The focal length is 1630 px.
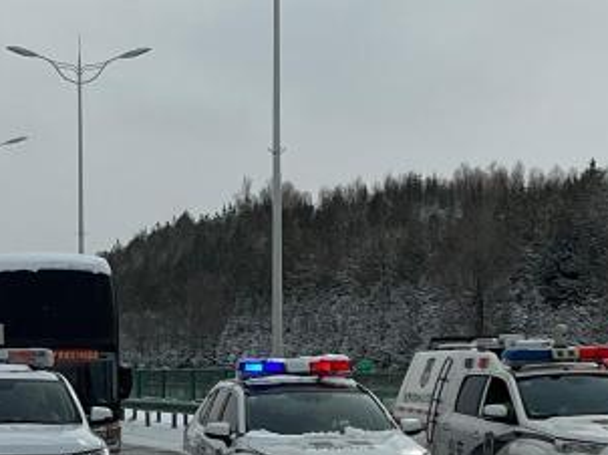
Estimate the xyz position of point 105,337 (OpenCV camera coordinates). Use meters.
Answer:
(-3.62, 2.00, 29.64)

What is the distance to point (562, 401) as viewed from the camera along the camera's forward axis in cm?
1624

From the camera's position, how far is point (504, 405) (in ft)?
53.8

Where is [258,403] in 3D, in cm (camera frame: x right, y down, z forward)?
(-42, 166, 1532)

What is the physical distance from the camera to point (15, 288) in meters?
29.4

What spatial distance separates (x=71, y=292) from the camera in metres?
29.6

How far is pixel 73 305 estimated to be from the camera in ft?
97.0

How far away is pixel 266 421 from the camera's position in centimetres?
1500

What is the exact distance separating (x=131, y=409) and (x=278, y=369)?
1561 inches

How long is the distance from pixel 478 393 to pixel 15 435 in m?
5.24

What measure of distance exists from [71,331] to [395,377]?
814 cm

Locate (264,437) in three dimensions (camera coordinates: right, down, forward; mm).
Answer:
(-349, 1877, 14514)

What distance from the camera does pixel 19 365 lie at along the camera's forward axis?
651 inches

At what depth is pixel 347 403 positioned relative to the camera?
50.9 feet

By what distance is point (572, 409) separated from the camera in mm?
16116
